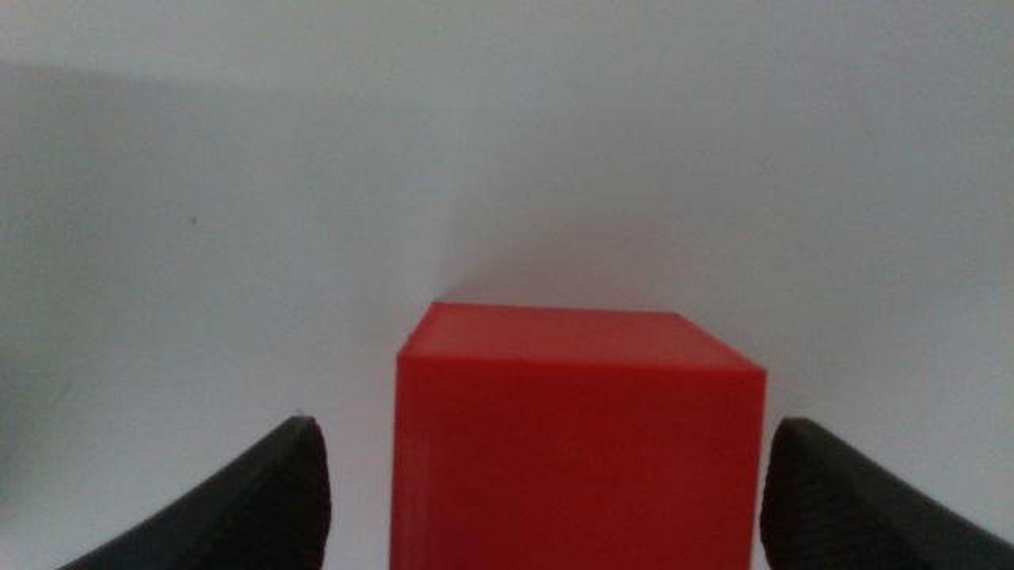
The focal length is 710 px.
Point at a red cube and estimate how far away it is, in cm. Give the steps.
Position in the image: (574, 436)
Edge pixels: (395, 434), (759, 451)
Apparent size = √((759 - 395)² + (451 - 434)²) = 364 px
Physical size ≈ 4.8 cm
Depth = focal length × physical size / apparent size = 710 × 4.8 / 364 = 9.4 cm
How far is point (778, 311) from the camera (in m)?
0.144
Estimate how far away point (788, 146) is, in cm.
14.1
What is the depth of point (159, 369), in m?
0.145
